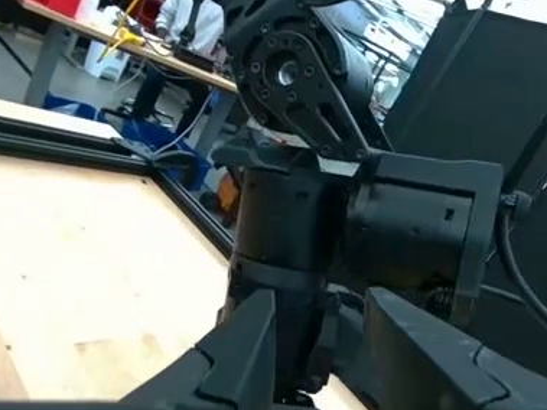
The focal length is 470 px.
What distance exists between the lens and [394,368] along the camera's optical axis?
8.4cm

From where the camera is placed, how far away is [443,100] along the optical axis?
2429 millimetres

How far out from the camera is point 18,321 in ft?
1.133

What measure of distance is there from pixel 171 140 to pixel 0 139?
2.653 meters

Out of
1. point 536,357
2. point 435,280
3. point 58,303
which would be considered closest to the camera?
point 435,280

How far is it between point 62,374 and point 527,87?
7.252ft

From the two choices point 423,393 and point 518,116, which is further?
point 518,116

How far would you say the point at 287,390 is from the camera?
24.4cm

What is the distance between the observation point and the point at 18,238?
43.1 centimetres

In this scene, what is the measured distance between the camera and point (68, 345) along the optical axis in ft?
1.143

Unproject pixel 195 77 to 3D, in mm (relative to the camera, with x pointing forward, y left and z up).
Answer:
(2649, 436, 712)

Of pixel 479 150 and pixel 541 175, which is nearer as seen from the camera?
pixel 541 175

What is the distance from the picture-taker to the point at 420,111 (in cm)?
254.4

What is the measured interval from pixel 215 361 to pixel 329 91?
0.177 m

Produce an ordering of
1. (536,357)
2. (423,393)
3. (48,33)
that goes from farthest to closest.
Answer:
(48,33)
(536,357)
(423,393)

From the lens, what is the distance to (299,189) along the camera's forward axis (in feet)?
0.777

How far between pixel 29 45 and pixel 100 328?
11.761 ft

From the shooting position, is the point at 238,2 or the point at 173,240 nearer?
the point at 238,2

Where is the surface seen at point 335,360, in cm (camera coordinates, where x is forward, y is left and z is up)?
(26.2, -3.5, -8.8)

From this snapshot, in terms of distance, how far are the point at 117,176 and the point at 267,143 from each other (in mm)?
461

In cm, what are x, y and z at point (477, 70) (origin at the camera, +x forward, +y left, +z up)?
(230.1, -99.1, 65.5)

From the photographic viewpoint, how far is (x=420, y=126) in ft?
8.236

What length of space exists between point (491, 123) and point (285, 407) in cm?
221.4
